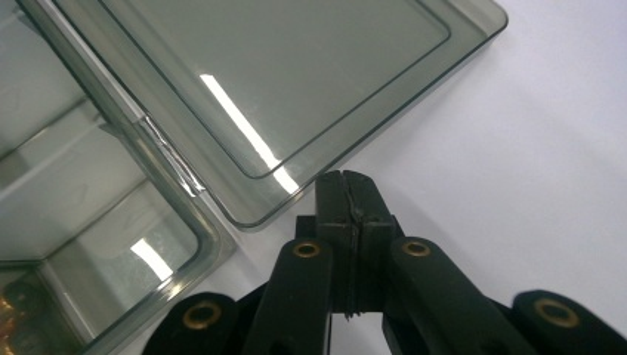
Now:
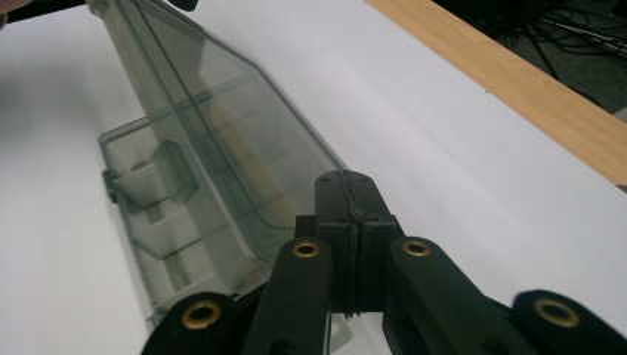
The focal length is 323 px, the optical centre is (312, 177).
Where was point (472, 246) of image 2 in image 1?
[399, 154]
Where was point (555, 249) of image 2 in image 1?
[539, 135]
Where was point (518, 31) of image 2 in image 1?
out of view
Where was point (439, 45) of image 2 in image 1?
out of view
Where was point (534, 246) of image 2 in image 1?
[505, 136]
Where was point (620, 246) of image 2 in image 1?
out of view
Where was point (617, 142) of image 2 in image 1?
out of view
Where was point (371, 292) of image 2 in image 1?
on the gripper
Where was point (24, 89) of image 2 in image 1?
out of view
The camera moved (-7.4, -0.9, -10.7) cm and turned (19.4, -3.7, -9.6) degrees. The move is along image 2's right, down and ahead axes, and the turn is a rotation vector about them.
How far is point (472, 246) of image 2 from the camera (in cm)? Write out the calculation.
Same point in image 1: (399, 154)
Lens distortion: small
Without the rotation = (399, 154) rotated by (-19.4, 3.7, 9.6) degrees = (419, 284)
Shift in x = 419 - 472 = -53 px
Pixels from centre = 419 - 312 = 107 px
Depth = (focal length · move right - pixels from centre · move ahead) / shift = (323 · (-7.4) - 107 · (-10.7)) / (-53) = (-2390.2 - (-1144.9)) / (-53) = -1245.3 / (-53) = 23.5 cm
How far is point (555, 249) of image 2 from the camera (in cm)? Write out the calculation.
Same point in image 1: (539, 135)
Lens distortion: small
Without the rotation = (539, 135) rotated by (-19.4, 3.7, 9.6) degrees = (575, 290)
Shift in y = 290 - 249 = 41 px
Pixels from centre = 290 - 177 = 113 px
Depth = (focal length · move down - pixels from centre · move ahead) / shift = (323 · (-0.9) - 113 · (-10.7)) / 41 = (-290.7 - (-1209.1)) / 41 = 918.4 / 41 = 22.4 cm
